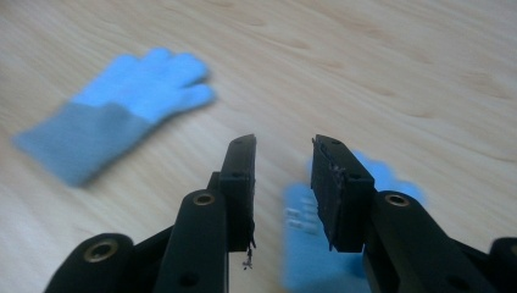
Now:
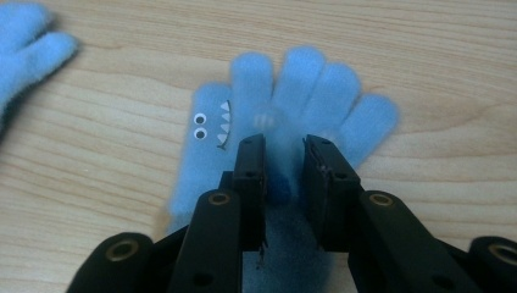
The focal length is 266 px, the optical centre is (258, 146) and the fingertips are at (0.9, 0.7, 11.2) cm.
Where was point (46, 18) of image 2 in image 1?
[204, 73]
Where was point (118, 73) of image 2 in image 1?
[230, 128]
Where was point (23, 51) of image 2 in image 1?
[184, 90]
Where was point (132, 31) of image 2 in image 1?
[251, 103]
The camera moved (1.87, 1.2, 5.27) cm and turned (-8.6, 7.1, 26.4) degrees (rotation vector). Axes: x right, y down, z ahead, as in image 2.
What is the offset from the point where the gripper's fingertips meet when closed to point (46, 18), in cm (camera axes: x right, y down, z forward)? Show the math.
Match in image 1: (204, 73)
Lens distortion: small
With the camera's turn undone = (204, 73) rotated by (8.6, -7.1, -26.4) degrees = (127, 68)
Parallax in x = 127 - 46 = 81 px
Pixels from centre = 127 - 258 = -131 px
Depth = (focal length × move right - pixels from centre × move ahead) / parallax = (266 × 1.87 - (-131) × 5.27) / 81 = (497.42 - (-690.37)) / 81 = 1187.79 / 81 = 14.7 cm
Right of the camera = (x - centre x) × depth / focal length = (46 - 258) × 14.7 / 266 = -11.7 cm
Down from the camera = (y - centre y) × depth / focal length = (18 - 146) × 14.7 / 266 = -7.1 cm
From the fingertips = (right, down, depth) - fingertips = (-11.7, -7.1, 14.7) - (0.9, 0.7, 11.2) = (-12.6, -7.8, 3.5) cm
Between the fingers? no
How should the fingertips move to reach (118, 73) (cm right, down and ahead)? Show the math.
Match in image 1: (230, 128)
Lens distortion: small
With the camera's turn undone = (230, 128) rotated by (8.6, -7.1, -26.4) degrees = (182, 110)
Parallax in x = 182 - 118 = 64 px
Pixels from centre = 182 - 258 = -76 px
Depth = (focal length × move right - pixels from centre × move ahead) / parallax = (266 × 1.87 - (-76) × 5.27) / 64 = (497.42 - (-400.52)) / 64 = 897.94 / 64 = 14.0 cm
Right of the camera = (x - centre x) × depth / focal length = (118 - 258) × 14.0 / 266 = -7.4 cm
Down from the camera = (y - centre y) × depth / focal length = (73 - 146) × 14.0 / 266 = -3.8 cm
From the fingertips = (right, down, depth) - fingertips = (-7.4, -3.8, 14.0) - (0.9, 0.7, 11.2) = (-8.3, -4.5, 2.8) cm
Between the fingers? no
